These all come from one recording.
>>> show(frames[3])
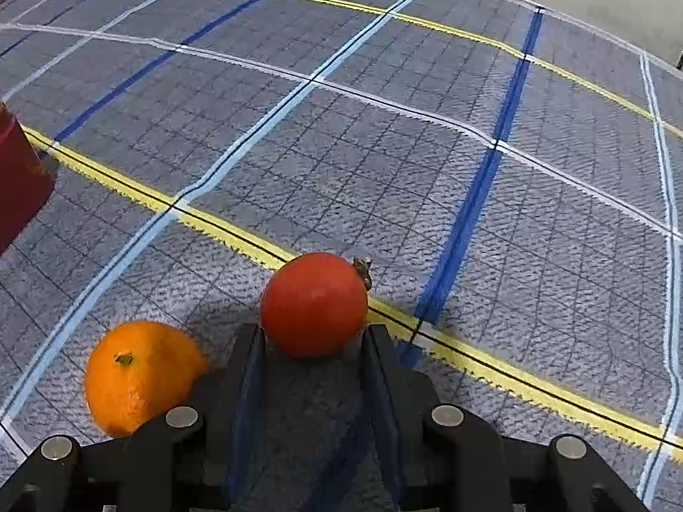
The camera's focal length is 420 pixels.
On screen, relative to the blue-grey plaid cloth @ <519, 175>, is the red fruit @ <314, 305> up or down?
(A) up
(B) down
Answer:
B
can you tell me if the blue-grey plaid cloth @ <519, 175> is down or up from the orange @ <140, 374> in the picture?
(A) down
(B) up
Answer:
B
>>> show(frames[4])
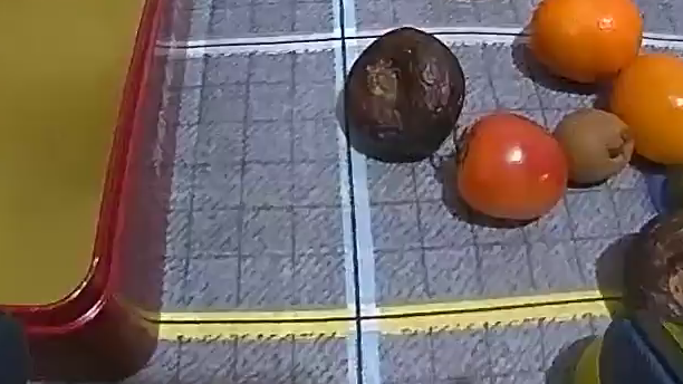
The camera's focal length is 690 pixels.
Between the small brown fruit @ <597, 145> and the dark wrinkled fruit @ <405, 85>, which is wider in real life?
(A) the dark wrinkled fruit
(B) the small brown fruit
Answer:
A
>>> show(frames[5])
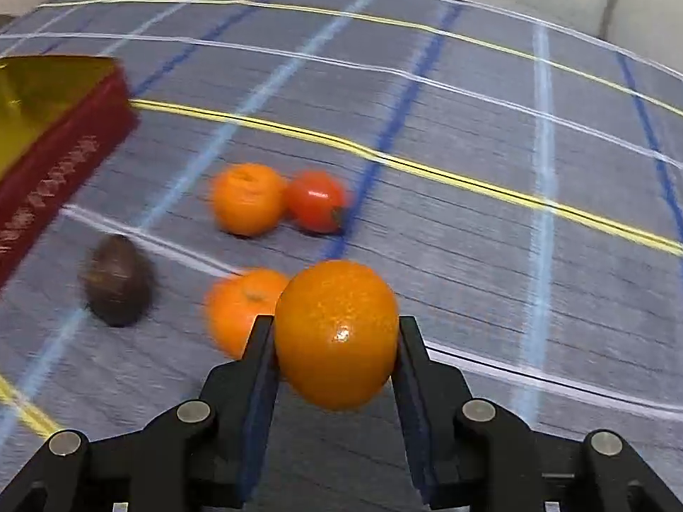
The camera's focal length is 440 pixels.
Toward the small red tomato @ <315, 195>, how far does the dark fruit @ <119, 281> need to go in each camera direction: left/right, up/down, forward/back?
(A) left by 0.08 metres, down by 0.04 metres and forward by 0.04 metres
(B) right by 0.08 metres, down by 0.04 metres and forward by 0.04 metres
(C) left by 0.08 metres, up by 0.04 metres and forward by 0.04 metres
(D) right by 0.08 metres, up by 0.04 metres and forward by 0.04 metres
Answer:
D
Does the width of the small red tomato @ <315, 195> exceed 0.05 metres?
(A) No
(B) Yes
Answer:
A
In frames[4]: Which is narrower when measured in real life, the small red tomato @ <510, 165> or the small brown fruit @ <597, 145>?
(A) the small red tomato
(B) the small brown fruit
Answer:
B
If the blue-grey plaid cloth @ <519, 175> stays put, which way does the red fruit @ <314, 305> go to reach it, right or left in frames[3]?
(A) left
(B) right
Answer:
B
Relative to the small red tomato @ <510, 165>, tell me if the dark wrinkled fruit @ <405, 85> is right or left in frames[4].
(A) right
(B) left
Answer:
B
